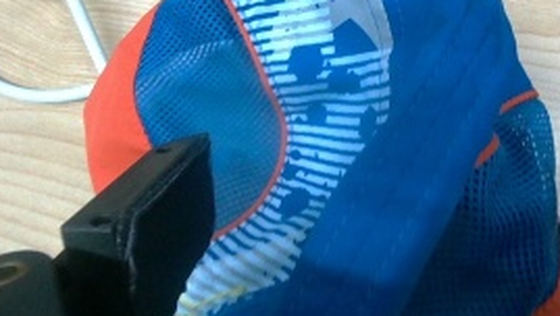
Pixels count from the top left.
Tell me whether the surface at (252, 294) is closer to the camera than the surface at (184, 269). True or false?
False.
Let me know whether the cap seen at (371, 150) is farther from the camera than 11 centimetres. True or false? If it isn't there, say 'N/A'.
False.
If you measured straight from the surface at (309, 148) to the surface at (481, 283) with a ruler, what would you get? Reply in plain English.
roughly 6.6 centimetres
